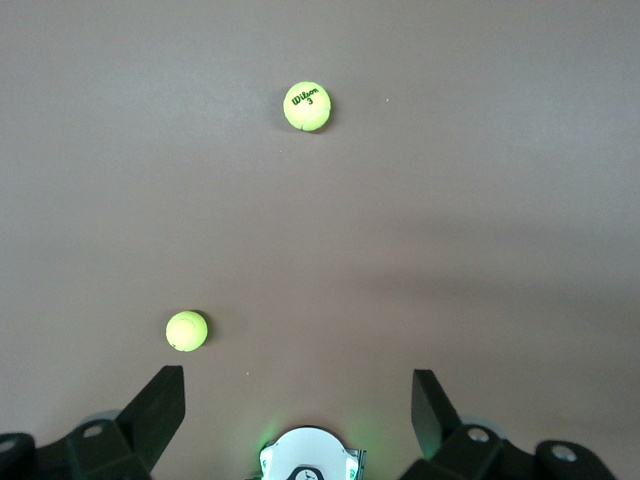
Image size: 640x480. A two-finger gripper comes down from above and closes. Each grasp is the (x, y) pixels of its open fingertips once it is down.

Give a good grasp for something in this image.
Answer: [[284, 125], [332, 88]]

